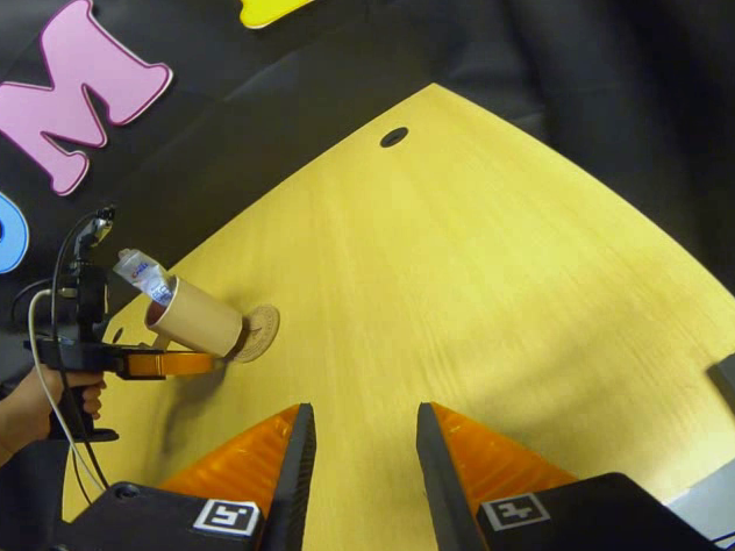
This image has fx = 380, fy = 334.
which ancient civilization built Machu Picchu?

The Inca built Machu Picchu in the 15th century.

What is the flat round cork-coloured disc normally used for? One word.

Coaster

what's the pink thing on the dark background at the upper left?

a letter M

how much behind the cup @ column 195, row 319 is the coaster @ column 258, row 331
Round it. Reply in plain English.

The distance from the camera to the coaster @ column 258, row 331 exceeds that to the cup @ column 195, row 319 by 6 centimeters.

In this picture, how far from the camera is the yellow wood desk @ column 470, row 285? Round it. Reply in plain English.

The distance from the camera to the yellow wood desk @ column 470, row 285 is 32 centimeters.

In this picture, how far from the camera is point column 271, row 403? Round it. Reply in plain English.

Looking through the camera, point column 271, row 403 is about 36 centimeters away.

Could you check which is nearer to the camera, point column 592, row 74 or point column 511, row 467? Reply in plain English.

In the depth comparison of point column 592, row 74 and point column 511, row 467, the closer one is point column 511, row 467.

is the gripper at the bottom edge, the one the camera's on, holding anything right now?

no, it's empty

